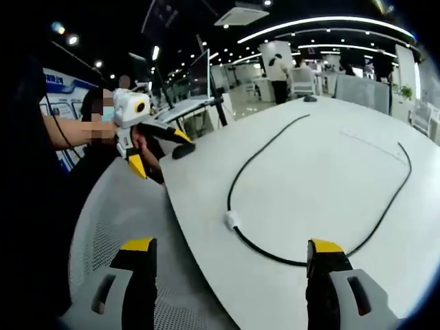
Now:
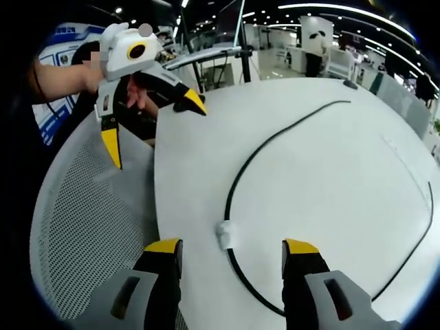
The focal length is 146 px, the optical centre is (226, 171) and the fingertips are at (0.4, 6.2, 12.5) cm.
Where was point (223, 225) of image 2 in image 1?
[228, 213]
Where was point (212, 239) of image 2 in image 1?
[223, 225]
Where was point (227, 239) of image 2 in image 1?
[232, 221]
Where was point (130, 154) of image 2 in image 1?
[147, 194]
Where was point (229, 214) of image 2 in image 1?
[230, 206]
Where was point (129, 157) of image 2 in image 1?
[147, 197]
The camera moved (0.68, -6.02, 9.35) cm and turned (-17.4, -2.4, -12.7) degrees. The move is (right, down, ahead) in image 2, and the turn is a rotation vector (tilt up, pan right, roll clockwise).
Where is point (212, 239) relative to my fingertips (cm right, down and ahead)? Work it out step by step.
Match in image 1: (223, 225)
Lens distortion: small
With the camera's turn undone = (223, 225) rotated by (17.4, 2.4, 12.7) degrees = (223, 178)
Disparity in y = 178 - 239 = -61 px
Pixels from centre = 178 - 171 = 7 px
Depth = (focal length * move down - pixels from centre * move ahead) / disparity = (146 * (-6.02) - 7 * 9.35) / (-61) = (-878.92 - 65.45) / (-61) = -944.37 / (-61) = 15.5 cm
Right of the camera ~ -1.6 cm
Down from the camera ~ 7.9 cm
Offset = (right, down, depth) - fingertips = (-1.6, 7.9, 15.5) - (0.4, 6.2, 12.5) = (-2.0, 1.7, 3.0) cm
If I closed now, would that point be between the fingertips? no
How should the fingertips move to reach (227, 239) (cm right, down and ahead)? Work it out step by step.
Match in image 1: (232, 221)
Lens distortion: small
With the camera's turn undone = (232, 221) rotated by (17.4, 2.4, 12.7) degrees = (232, 176)
Disparity in y = 176 - 239 = -63 px
Pixels from centre = 176 - 171 = 5 px
Depth = (focal length * move down - pixels from centre * move ahead) / disparity = (146 * (-6.02) - 5 * 9.35) / (-63) = (-878.92 - 46.75) / (-63) = -925.67 / (-63) = 14.7 cm
Right of the camera ~ 0.1 cm
Down from the camera ~ 7.5 cm
Offset = (right, down, depth) - fingertips = (0.1, 7.5, 14.7) - (0.4, 6.2, 12.5) = (-0.3, 1.3, 2.2) cm
If I closed now, would that point be between the fingertips? no
